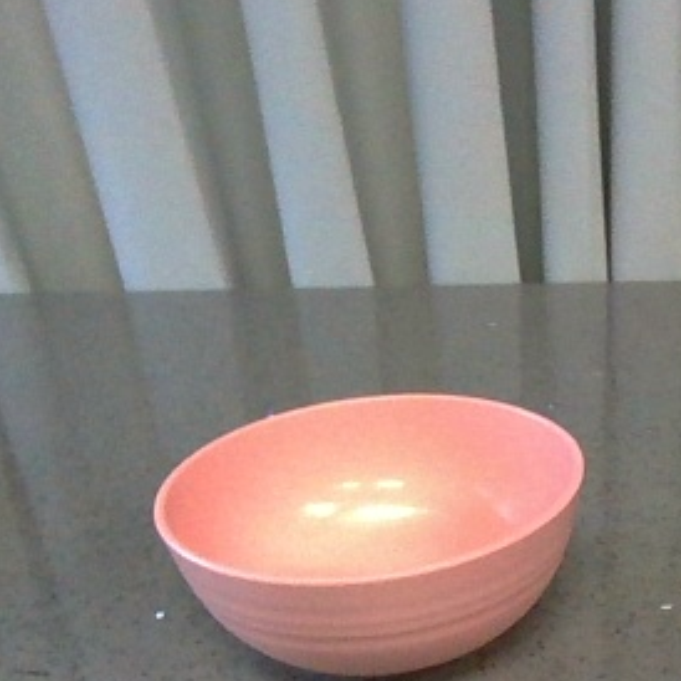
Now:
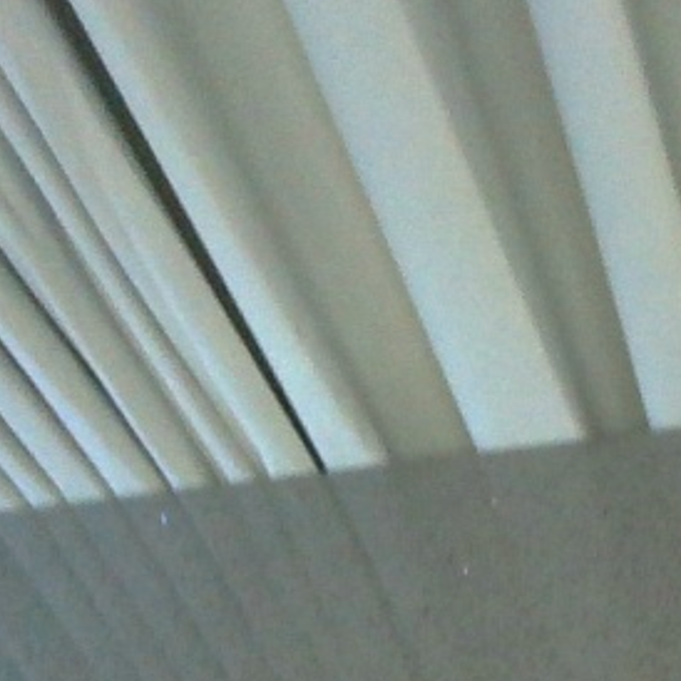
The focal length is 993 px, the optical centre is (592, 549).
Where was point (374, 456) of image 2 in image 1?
[17, 285]
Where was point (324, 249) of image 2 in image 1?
out of view
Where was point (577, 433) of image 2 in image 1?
[224, 284]
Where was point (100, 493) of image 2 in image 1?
out of view
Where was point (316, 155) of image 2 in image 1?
out of view
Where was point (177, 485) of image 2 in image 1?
out of view
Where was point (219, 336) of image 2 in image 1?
out of view
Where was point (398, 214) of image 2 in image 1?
[77, 48]
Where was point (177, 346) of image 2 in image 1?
out of view
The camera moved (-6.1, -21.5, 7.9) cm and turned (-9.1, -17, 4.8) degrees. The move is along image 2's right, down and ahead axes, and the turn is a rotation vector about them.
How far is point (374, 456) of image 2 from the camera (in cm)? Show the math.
Match in image 1: (17, 285)
Lens distortion: too large to triangulate
Estimated depth ≈ 69.4 cm
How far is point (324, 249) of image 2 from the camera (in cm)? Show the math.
Match in image 1: out of view, so can't triangulate
Estimated depth ≈ 62.8 cm
